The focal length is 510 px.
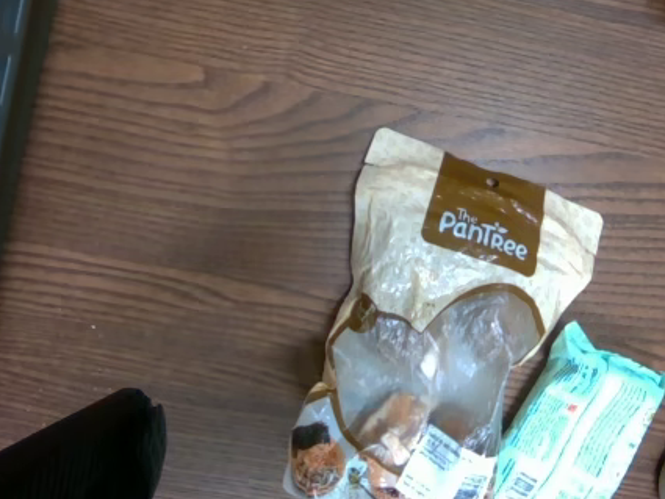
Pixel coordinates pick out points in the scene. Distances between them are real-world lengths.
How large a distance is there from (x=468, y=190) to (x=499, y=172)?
0.034m

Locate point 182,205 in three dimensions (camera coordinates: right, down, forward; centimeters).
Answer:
(-8.8, -2.7, 31.9)

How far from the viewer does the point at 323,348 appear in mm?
317

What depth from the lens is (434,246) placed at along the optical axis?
27.7cm

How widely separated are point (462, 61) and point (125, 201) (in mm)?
222

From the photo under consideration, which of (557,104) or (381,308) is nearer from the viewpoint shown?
(381,308)

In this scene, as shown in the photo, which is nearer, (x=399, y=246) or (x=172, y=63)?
(x=399, y=246)

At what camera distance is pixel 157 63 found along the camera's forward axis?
1.042 ft

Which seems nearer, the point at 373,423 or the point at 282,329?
the point at 373,423

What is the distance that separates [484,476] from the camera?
276 mm

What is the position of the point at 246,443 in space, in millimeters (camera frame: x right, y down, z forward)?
(-51, 119, 322)

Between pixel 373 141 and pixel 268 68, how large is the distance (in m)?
0.078

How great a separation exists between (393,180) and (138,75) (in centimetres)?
16.5

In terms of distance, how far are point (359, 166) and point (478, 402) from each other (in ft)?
0.513

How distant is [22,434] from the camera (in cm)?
33.0

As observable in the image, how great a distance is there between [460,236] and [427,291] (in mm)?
36

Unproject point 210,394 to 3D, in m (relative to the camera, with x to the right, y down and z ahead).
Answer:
(-0.072, 0.088, 0.322)

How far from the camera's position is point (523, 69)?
0.306 metres

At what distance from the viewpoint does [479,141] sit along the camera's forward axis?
0.309 metres

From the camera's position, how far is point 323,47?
1.024 ft

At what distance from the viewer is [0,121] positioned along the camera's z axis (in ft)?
0.911
